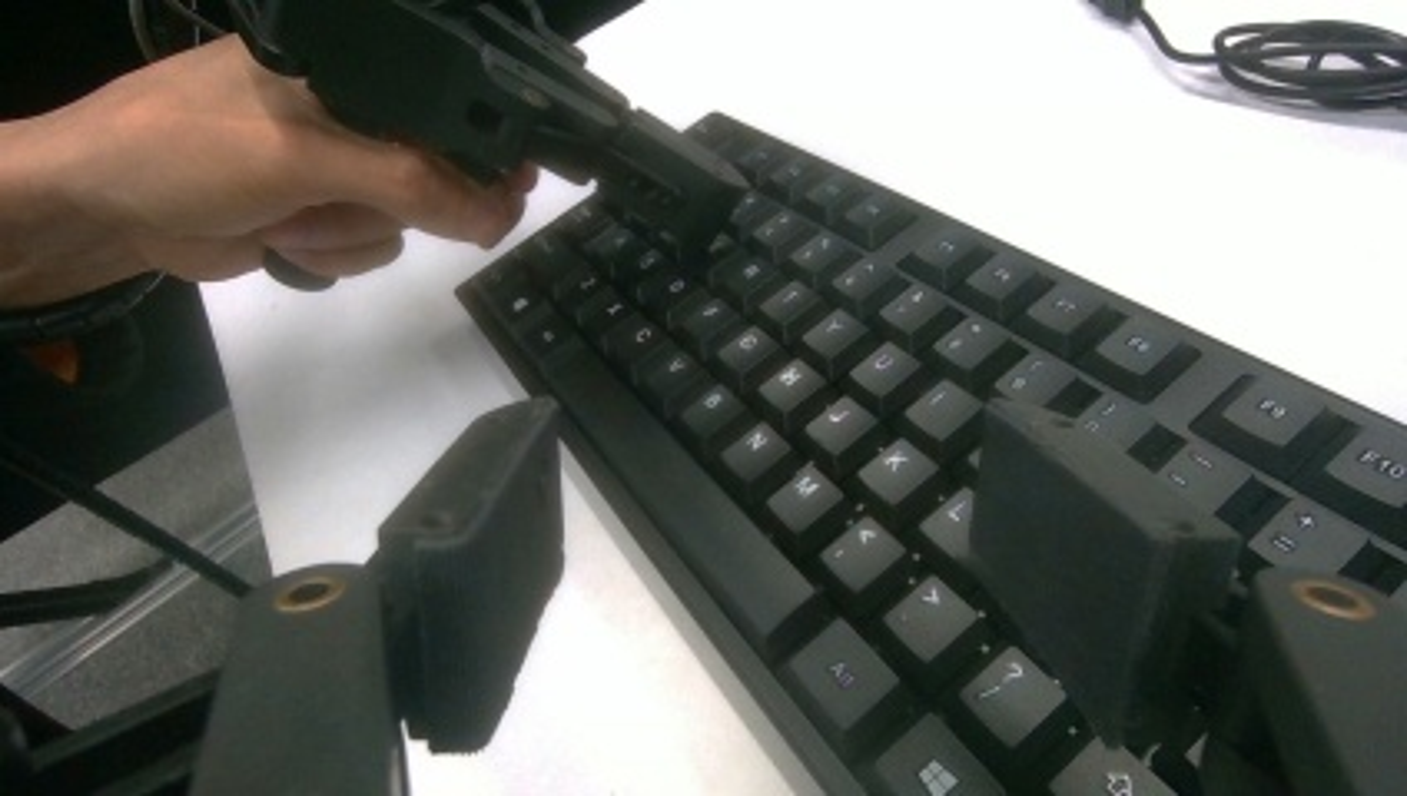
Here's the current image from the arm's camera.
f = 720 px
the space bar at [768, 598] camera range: 15 centimeters.
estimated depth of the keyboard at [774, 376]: 19 centimeters.
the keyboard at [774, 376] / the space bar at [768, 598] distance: 6 centimeters.
